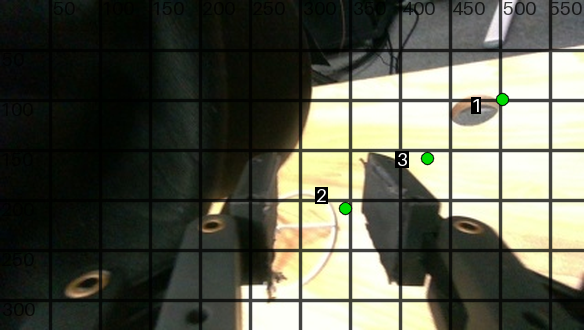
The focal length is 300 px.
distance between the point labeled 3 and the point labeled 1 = 10.7 cm.
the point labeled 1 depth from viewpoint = 34.4 cm.
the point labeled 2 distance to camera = 38.1 cm.
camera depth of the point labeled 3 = 35.5 cm.
